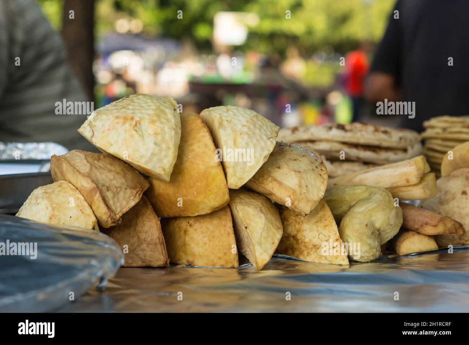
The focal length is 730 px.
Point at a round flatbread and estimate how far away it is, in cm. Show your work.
Location: (351, 134)
Edges: (280, 132), (419, 137)
Size in pixels = √((419 − 280)² + (137 − 132)²) = 139 px
Physical size ≈ 22.2 cm
Distance from the camera = focal length × physical size ÷ size in pixels = 730 × 22.2 ÷ 139 = 116.6 cm
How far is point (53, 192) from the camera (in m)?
0.849
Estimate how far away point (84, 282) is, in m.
0.741
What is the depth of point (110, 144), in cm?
84.8
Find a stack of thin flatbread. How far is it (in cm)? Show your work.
Location: (354, 145)
Edges: (277, 139), (420, 149)
Size in pixels = √((420 − 277)² + (149 − 139)²) = 143 px
Physical size ≈ 22.8 cm
Distance from the camera = focal length × physical size ÷ size in pixels = 730 × 22.8 ÷ 143 = 116.4 cm
